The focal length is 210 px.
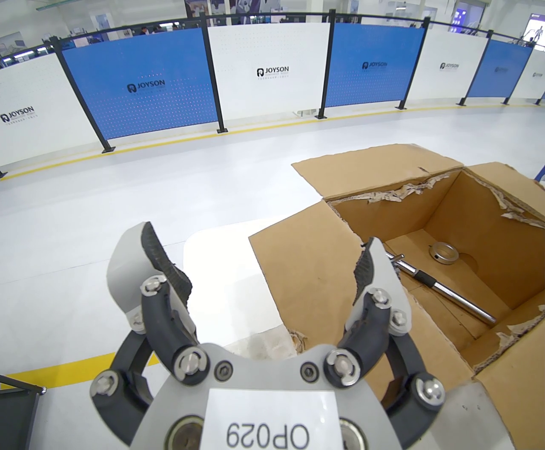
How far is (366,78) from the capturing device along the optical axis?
2706mm

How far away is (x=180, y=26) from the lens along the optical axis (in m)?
1.897

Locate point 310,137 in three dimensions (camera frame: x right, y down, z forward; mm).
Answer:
(563, -1111, 2461)

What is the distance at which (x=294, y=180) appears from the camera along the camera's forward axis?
1.788 meters

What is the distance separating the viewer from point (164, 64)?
205.6 cm

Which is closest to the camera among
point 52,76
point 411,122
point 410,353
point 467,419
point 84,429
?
point 410,353

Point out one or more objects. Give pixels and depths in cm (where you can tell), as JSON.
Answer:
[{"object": "box", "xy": [467, 221], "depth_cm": 36.8}, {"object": "rod", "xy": [443, 291], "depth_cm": 34.2}, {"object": "ring", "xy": [443, 253]}]

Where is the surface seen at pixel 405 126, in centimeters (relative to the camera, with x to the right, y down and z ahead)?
(193.4, -140.9, 269.2)

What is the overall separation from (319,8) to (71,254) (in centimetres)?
355.5

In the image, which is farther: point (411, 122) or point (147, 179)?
point (411, 122)

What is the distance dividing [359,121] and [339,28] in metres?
1.111

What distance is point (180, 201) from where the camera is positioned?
5.304ft

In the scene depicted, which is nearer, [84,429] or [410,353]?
[410,353]

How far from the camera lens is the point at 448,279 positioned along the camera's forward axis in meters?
0.371

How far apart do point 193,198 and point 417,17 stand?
3.780m

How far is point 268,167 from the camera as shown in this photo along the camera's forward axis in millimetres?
1971

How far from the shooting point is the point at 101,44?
179.1 cm

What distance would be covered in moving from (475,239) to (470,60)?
487.9 centimetres
